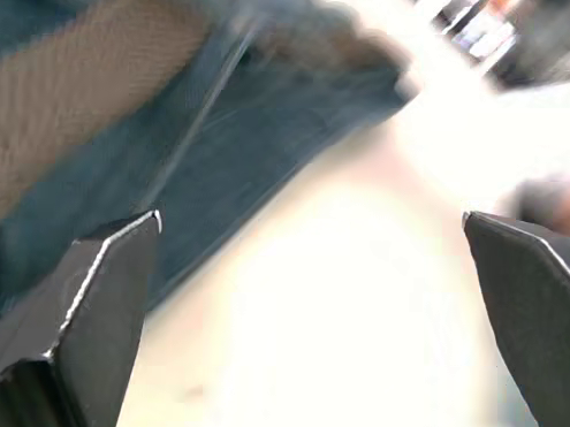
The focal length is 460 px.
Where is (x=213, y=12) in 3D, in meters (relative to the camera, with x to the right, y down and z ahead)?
(-0.032, -0.090, 0.196)

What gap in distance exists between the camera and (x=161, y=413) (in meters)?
0.116

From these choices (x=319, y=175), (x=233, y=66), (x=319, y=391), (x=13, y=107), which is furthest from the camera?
(x=319, y=175)

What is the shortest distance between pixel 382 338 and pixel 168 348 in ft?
0.312

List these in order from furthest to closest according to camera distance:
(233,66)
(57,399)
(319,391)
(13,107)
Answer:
(233,66), (319,391), (13,107), (57,399)

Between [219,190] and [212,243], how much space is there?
26 millimetres

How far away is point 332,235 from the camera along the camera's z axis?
207mm

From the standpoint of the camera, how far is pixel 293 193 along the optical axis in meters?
0.207

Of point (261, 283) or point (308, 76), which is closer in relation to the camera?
point (261, 283)

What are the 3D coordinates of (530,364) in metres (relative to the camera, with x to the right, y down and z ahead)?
(0.043, 0.026, 0.079)

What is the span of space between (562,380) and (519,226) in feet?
0.097

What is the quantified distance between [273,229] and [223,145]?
0.042 meters

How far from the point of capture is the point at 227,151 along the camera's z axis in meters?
0.191

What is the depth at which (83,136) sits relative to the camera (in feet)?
0.432

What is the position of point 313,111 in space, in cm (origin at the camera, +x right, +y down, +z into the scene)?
(1.5, -5.5, 24.1)

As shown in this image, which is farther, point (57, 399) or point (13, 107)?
point (13, 107)

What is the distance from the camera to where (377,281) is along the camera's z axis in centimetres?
20.8

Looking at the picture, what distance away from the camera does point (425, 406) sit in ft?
0.585

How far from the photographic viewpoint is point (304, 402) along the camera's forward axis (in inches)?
5.72

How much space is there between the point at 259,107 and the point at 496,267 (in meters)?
0.155

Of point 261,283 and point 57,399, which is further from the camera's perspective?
point 261,283

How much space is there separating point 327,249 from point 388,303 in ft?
0.122

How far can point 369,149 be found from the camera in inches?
11.09
